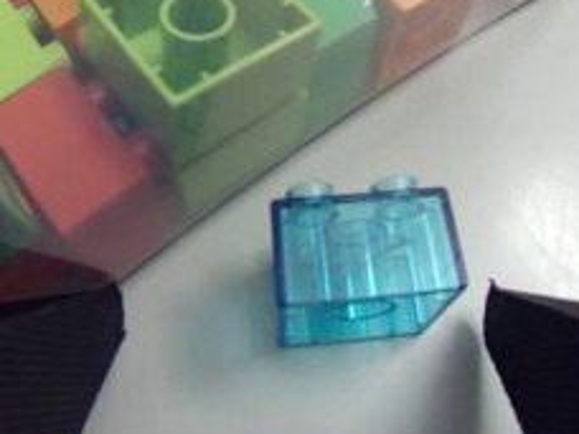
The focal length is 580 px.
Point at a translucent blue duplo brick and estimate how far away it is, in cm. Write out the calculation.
Pixel: (366, 244)
Endpoints: (275, 266), (457, 252)
Size in the image = √((457 - 275)² + (266 - 252)²) = 183 px
Actual size ≈ 3.0 cm
Depth = focal length · actual size / size in the image = 580 · 3.0 / 183 = 9.5 cm
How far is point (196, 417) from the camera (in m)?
0.105
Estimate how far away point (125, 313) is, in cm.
11.7
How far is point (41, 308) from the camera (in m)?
0.080
